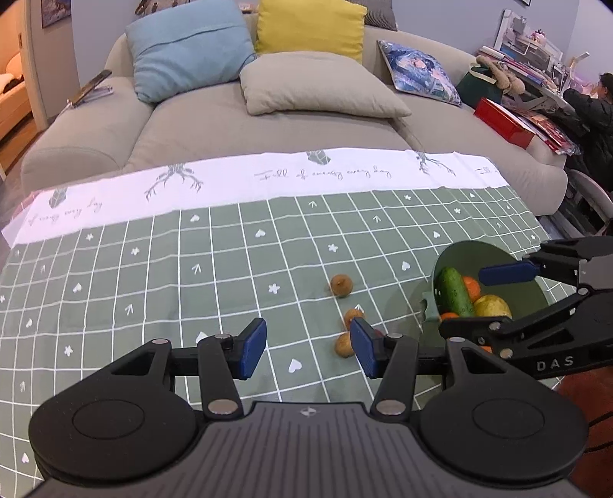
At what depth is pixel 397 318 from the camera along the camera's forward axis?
0.344m

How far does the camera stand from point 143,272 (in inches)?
13.50

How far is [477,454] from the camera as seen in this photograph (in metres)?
0.036

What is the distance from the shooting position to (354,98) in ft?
2.196

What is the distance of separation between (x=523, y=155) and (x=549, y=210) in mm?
385

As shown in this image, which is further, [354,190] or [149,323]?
[354,190]

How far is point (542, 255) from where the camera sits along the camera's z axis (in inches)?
6.63

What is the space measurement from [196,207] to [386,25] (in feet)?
4.159

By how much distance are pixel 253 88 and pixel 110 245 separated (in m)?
0.534

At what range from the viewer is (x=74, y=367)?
0.239 metres

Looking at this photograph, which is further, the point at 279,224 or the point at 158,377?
the point at 279,224

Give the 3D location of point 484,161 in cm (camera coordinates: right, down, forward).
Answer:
(51.5, -27.6, 68.8)

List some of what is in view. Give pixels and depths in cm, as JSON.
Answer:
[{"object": "cucumber", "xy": [456, 291], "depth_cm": 31.3}, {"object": "beige sofa", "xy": [192, 126], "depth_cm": 61.5}, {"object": "table", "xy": [115, 268], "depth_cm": 34.0}, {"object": "yellow fruit", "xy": [492, 307], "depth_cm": 29.6}]

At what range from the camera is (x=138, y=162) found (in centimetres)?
52.9

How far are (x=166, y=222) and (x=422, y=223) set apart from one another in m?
0.426

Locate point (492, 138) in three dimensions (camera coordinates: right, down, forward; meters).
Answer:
(0.688, -0.436, 0.837)

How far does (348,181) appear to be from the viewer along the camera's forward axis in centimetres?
52.5

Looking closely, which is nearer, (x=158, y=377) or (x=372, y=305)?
(x=158, y=377)
